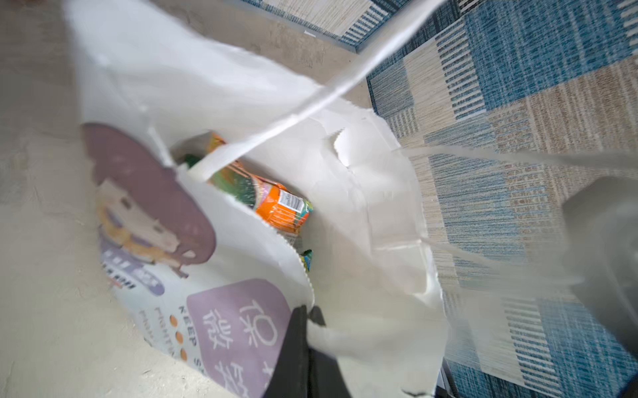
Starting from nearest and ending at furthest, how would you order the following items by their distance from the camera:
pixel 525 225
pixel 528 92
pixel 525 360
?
pixel 528 92, pixel 525 225, pixel 525 360

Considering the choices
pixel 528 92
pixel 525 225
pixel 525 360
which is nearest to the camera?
pixel 528 92

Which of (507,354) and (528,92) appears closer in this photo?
(528,92)

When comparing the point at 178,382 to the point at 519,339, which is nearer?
the point at 178,382

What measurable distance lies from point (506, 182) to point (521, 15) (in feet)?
1.03

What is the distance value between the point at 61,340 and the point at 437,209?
730 mm

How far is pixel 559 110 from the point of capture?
42.3 cm

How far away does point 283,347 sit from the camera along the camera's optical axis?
0.07m

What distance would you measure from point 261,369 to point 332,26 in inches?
27.37

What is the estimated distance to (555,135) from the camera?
0.43 meters

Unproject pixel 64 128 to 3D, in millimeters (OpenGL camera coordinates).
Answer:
(-268, 66, -246)

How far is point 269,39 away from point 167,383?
551 mm

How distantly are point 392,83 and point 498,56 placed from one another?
0.25m

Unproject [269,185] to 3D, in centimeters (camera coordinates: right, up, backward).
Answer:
(-3.4, 0.6, -20.4)

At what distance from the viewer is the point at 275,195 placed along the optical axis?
0.21 metres

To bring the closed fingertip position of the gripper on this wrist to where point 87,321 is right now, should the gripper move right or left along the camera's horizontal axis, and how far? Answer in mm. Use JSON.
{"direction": "left", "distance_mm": 228}

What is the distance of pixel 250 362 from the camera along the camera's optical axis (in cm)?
11.9

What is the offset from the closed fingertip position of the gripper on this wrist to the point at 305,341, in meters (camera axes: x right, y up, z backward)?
(0.000, 0.005, 0.021)

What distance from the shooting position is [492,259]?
53.6cm

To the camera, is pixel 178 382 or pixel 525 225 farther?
pixel 525 225

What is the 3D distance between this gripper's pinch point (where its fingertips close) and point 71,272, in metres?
0.28

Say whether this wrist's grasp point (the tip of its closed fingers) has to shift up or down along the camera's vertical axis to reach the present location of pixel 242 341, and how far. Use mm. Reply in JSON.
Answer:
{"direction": "down", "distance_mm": 25}

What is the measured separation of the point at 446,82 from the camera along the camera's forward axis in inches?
21.97

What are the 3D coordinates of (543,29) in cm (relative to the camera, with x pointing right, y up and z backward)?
(45.4, 29.1, -42.5)

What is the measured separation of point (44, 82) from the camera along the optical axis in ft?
0.80

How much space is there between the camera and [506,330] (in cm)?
53.7

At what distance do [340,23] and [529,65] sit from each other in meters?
0.42
